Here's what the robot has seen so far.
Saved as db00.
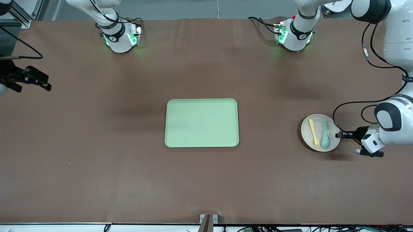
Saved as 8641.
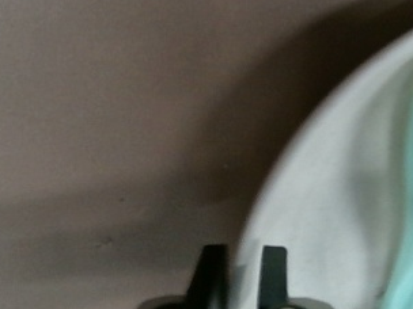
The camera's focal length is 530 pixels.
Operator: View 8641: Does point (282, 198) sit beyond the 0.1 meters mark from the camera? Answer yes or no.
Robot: yes
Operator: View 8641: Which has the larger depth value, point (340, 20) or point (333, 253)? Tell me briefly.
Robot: I think point (333, 253).
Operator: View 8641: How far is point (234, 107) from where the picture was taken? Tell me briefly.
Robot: I'd estimate 0.160 meters.
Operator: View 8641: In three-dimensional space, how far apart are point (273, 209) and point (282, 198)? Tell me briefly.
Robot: Just about 0.004 meters.
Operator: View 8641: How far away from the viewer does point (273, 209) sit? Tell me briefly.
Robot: Somewhere near 0.164 meters.
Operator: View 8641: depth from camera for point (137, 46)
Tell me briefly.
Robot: I'd say 0.149 meters.
